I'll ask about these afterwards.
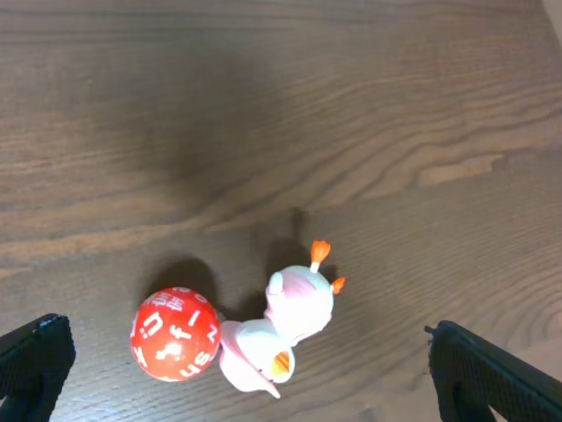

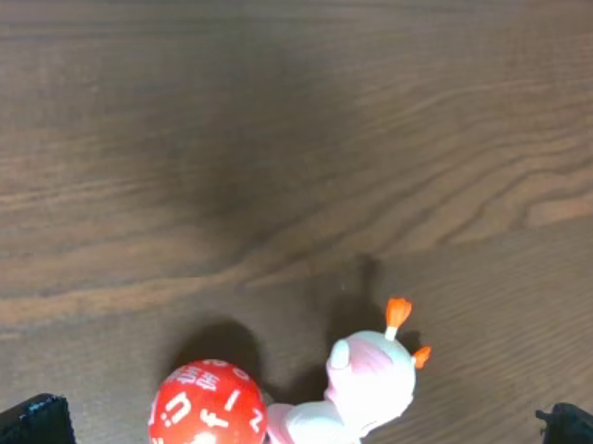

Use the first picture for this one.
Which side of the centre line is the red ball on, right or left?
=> left
